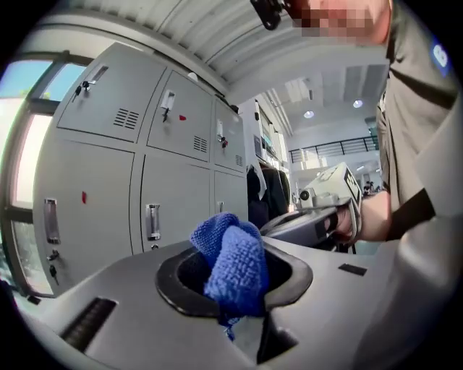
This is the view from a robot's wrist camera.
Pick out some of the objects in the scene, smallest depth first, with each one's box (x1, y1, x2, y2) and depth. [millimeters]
1. gray metal locker: [140, 155, 210, 251]; 345 mm
2. gray metal locker: [148, 72, 213, 162]; 382 mm
3. gray metal locker: [214, 171, 248, 220]; 584 mm
4. gray metal locker: [214, 100, 246, 172]; 636 mm
5. dark hanging jacket: [247, 168, 269, 229]; 1077 mm
6. dark hanging jacket: [262, 168, 288, 220]; 1337 mm
7. dark hanging jacket: [279, 171, 291, 208]; 1695 mm

